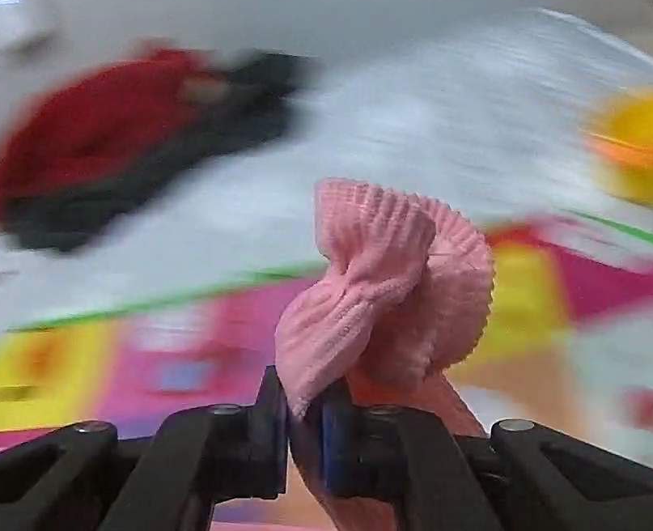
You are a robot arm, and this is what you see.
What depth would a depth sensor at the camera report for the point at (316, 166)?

77.0 centimeters

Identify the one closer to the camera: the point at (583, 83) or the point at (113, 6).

The point at (583, 83)

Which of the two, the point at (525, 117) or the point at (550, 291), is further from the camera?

The point at (525, 117)

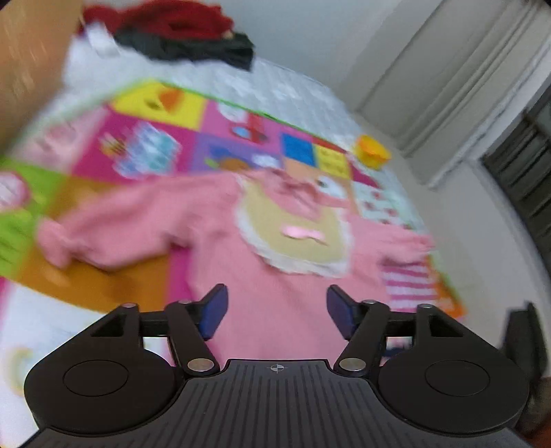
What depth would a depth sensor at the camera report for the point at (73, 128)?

32.8 centimeters

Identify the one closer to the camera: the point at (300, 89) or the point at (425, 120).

The point at (300, 89)

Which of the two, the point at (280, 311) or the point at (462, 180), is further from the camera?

The point at (462, 180)

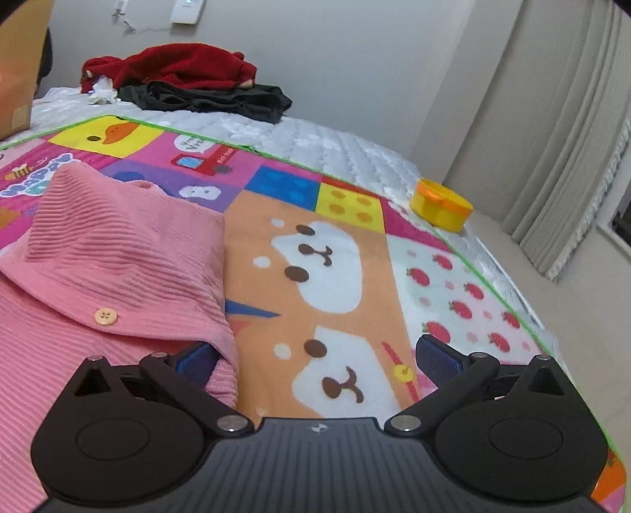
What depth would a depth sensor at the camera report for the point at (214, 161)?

41.2 centimeters

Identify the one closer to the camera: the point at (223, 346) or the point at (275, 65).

The point at (223, 346)

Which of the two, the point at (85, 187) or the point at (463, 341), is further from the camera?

The point at (463, 341)

